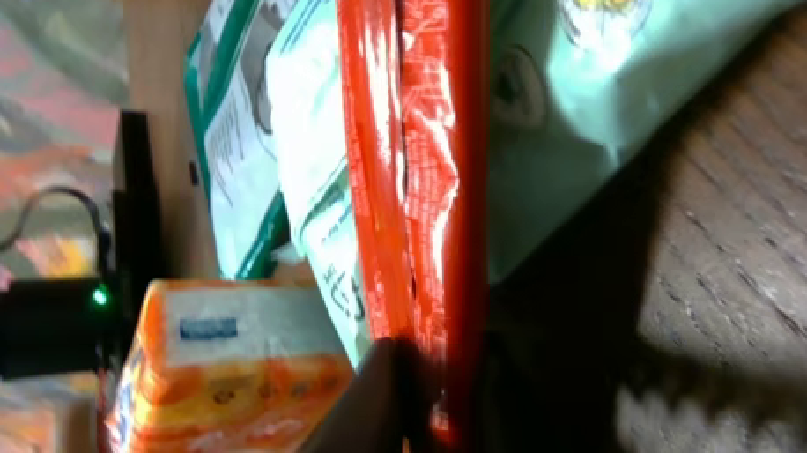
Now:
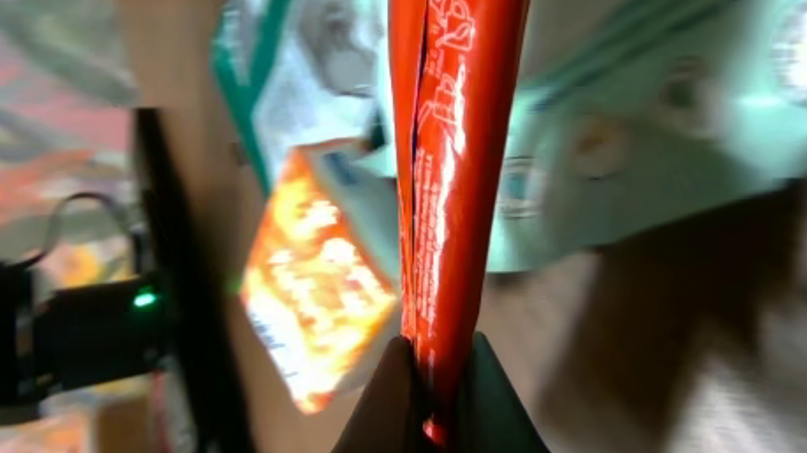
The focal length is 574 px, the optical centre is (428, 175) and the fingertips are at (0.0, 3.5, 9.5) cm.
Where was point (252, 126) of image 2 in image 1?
[205, 148]
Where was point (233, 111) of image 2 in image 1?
[193, 130]
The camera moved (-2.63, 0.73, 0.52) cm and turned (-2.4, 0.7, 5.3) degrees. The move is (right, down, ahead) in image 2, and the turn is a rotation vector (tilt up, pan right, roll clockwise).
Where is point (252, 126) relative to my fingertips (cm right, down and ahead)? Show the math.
Match in image 1: (205, 148)
Lens distortion: small
With the camera's turn undone = (205, 148) rotated by (2.4, -0.7, -5.3) degrees = (194, 145)
Shift in x = 194 - 252 = -58 px
Pixels from centre = 194 - 428 = -234 px
Depth = (focal length × move right - pixels from centre × move ahead) / shift = (574 × (-2.63) - (-234) × 0.52) / (-58) = (-1509.62 - (-121.68)) / (-58) = -1387.94 / (-58) = 23.9 cm
Right of the camera = (x - centre x) × depth / focal length = (252 - 428) × 23.9 / 574 = -7.3 cm
Down from the camera = (y - centre y) × depth / focal length = (126 - 175) × 23.9 / 574 = -2.0 cm
Offset = (right, down, depth) - fingertips = (-7.3, -2.0, 23.9) - (0.0, 3.5, 9.5) = (-7.3, -5.5, 14.4) cm
If I closed now, would that point be between the fingertips? no
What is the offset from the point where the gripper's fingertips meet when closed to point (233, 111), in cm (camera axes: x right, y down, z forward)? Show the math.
Match in image 1: (193, 130)
Lens distortion: small
With the camera's turn undone = (193, 130) rotated by (2.4, -0.7, -5.3) degrees = (180, 128)
Shift in x = 180 - 233 = -53 px
Pixels from centre = 180 - 428 = -248 px
Depth = (focal length × move right - pixels from centre × move ahead) / shift = (574 × (-2.63) - (-248) × 0.52) / (-53) = (-1509.62 - (-128.96)) / (-53) = -1380.66 / (-53) = 26.1 cm
Right of the camera = (x - centre x) × depth / focal length = (233 - 428) × 26.1 / 574 = -8.9 cm
Down from the camera = (y - centre y) × depth / focal length = (111 - 175) × 26.1 / 574 = -2.9 cm
Offset = (right, down, depth) - fingertips = (-8.9, -2.9, 26.1) - (0.0, 3.5, 9.5) = (-8.9, -6.4, 16.6) cm
If I closed now, would that point be between the fingertips? no
